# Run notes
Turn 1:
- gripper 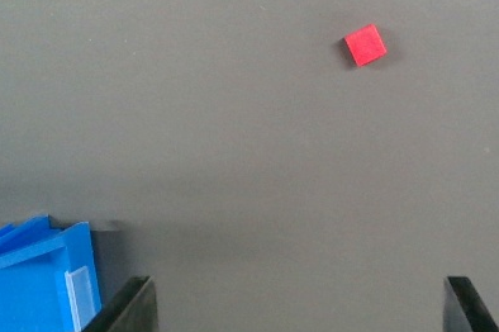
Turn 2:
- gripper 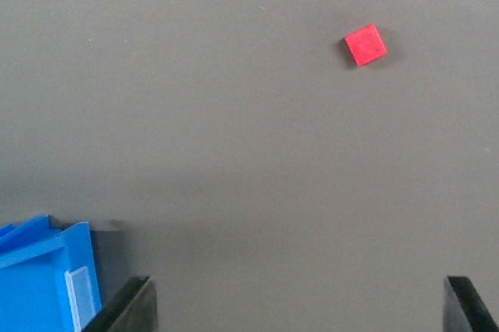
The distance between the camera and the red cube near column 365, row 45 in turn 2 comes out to five hundred forty-two millimetres.
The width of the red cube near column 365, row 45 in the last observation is thirty-six millimetres.
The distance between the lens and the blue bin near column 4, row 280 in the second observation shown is six hundred twenty-eight millimetres.
